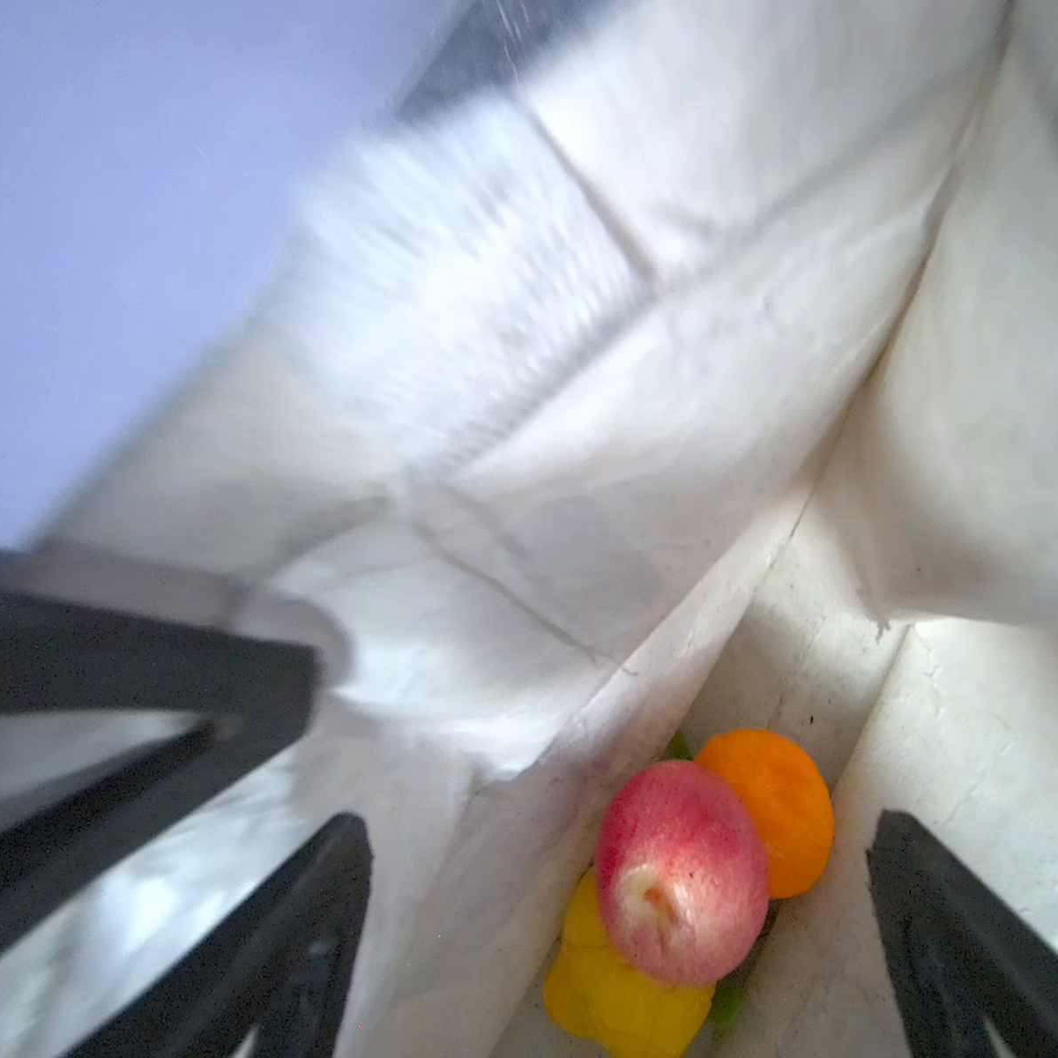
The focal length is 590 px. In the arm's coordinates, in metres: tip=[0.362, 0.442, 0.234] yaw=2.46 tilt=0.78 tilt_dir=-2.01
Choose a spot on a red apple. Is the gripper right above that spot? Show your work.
Red apple: at (682, 853)
Where the gripper would land: (693, 766)
Offset right in the picture ≈ -0.002 m
Offset up in the picture ≈ -0.023 m
Picture right, in the arm's axes = (cos(yaw), sin(yaw)) = (cos(2.46), sin(2.46)) = (-0.777, 0.630)
Picture up, in the arm's axes = (-sin(yaw), cos(yaw)) = (-0.630, -0.777)
Move = offset right × picture right + offset up × picture up = -0.002 × (-0.777, 0.630) + (-0.023) × (-0.630, -0.777) = (0.016, 0.017) m
Goal = tip + move = (0.362, 0.442) + (0.016, 0.017) = (0.378, 0.459) m
Distance to move = √(0.016² + 0.017²) = 0.023 m
Lined up (within 0.02 m)? 0.023 ≥ 0.02, so no
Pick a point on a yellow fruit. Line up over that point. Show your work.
Yellow fruit: at (641, 1016)
Where the gripper would land: (693, 766)
Offset right in the picture ≈ -0.025 m
Offset up in the picture ≈ -0.083 m
Picture right, in the arm's axes = (cos(yaw), sin(yaw)) = (cos(2.46), sin(2.46)) = (-0.777, 0.630)
Picture up, in the arm's axes = (-sin(yaw), cos(yaw)) = (-0.630, -0.777)
Move = offset right × picture right + offset up × picture up = -0.025 × (-0.777, 0.630) + (-0.083) × (-0.630, -0.777) = (0.072, 0.049) m
Goal = tip + move = (0.362, 0.442) + (0.072, 0.049) = (0.434, 0.491) m
Distance to move = √(0.072² + 0.049²) = 0.087 m
Lined up already (within 0.02 m)? 0.087 ≥ 0.02, so no
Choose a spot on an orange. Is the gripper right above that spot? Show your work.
Orange: at (764, 765)
Where the gripper would land: (693, 766)
Offset right in the picture ≈ 0.025 m
Offset up in the picture ≈ -0.003 m
Picture right, in the arm's axes = (cos(yaw), sin(yaw)) = (cos(2.46), sin(2.46)) = (-0.777, 0.630)
Picture up, in the arm's axes = (-sin(yaw), cos(yaw)) = (-0.630, -0.777)
Move = offset right × picture right + offset up × picture up = 0.025 × (-0.777, 0.630) + (-0.003) × (-0.630, -0.777) = (-0.018, 0.018) m
Goal = tip + move = (0.362, 0.442) + (-0.018, 0.018) = (0.344, 0.460) m
Distance to move = √((-0.018)² + 0.018²) = 0.025 m
Lined up (within 0.02 m)? 0.025 ≥ 0.02, so no
